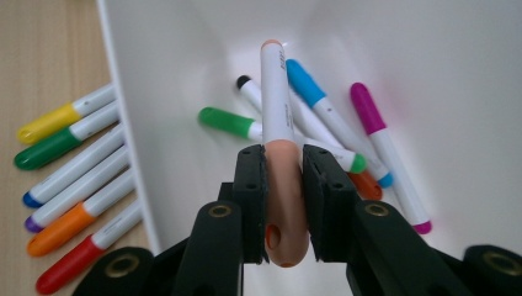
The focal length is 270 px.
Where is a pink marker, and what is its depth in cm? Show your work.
Position in the image: (374, 125)
Endpoints: (354, 83), (425, 233)
Span in pixels = √((425 - 354)² + (233 - 83)²) = 166 px
Physical span ≈ 13.3 cm
Distance = focal length × physical span / span in pixels = 270 × 13.3 / 166 = 21.6 cm
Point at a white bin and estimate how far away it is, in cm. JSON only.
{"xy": [432, 52], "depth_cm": 17.4}
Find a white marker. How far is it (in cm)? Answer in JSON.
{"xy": [92, 180], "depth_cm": 20.0}
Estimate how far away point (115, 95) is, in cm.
21.9
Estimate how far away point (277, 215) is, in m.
0.088
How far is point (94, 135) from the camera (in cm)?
22.0
